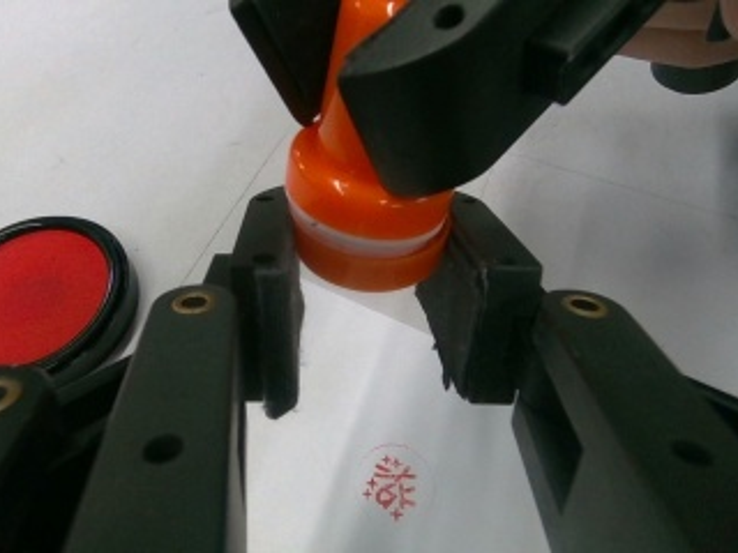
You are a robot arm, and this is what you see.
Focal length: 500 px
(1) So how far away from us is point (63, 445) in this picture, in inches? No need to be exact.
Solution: Approximately 2 in
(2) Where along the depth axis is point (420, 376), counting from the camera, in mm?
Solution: Approximately 170 mm
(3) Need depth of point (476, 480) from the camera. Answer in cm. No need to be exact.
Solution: Approximately 15 cm
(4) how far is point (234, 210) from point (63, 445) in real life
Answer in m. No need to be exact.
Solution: Approximately 0.15 m
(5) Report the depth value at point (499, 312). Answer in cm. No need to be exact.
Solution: Approximately 9 cm
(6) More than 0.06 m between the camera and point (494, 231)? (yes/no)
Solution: Yes
